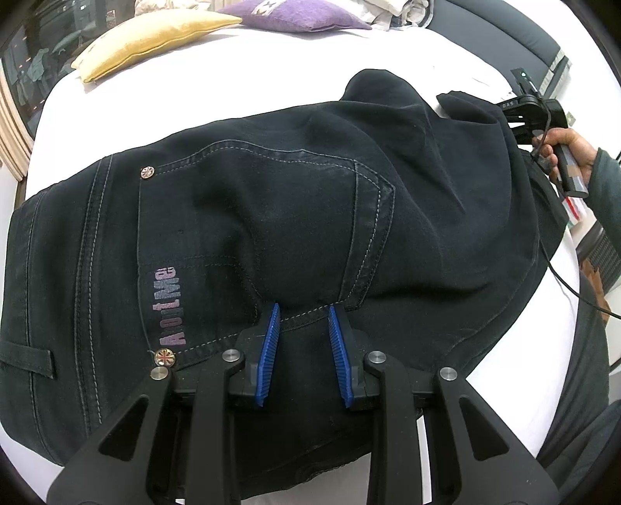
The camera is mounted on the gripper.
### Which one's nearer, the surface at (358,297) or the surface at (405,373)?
the surface at (405,373)

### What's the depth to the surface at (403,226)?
12.6 centimetres

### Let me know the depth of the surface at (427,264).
12.3 centimetres

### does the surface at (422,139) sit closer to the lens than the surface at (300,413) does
no

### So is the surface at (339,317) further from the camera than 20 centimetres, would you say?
no

